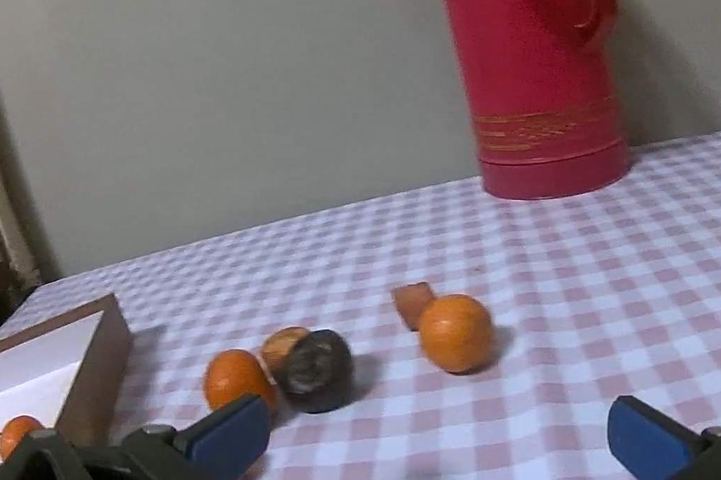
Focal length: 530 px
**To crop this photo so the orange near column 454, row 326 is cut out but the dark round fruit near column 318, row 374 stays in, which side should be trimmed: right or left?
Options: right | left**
right

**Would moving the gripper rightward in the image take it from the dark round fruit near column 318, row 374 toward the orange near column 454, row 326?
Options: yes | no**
yes

